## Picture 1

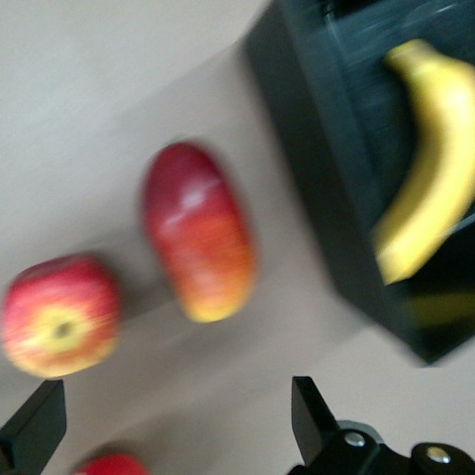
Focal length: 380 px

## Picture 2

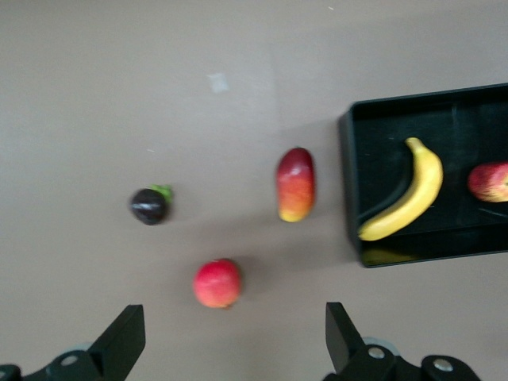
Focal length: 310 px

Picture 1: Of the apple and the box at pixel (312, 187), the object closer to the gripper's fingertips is the apple.
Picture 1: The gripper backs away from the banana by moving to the left.
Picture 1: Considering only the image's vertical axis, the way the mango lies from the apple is up.
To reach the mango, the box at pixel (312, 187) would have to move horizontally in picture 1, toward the left.
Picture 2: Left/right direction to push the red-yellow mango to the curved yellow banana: right.
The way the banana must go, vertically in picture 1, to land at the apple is down.
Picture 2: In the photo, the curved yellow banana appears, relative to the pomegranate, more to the right.
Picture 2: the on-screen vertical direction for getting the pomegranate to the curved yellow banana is up
